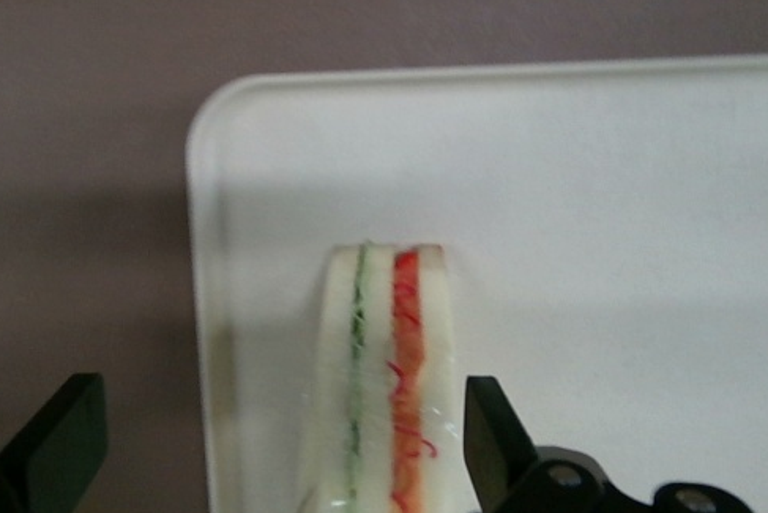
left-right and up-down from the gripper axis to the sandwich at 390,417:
right: 3 centimeters and down: 4 centimeters
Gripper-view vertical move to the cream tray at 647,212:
up
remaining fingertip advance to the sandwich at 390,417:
5 centimeters
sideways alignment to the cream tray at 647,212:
right: 15 centimeters
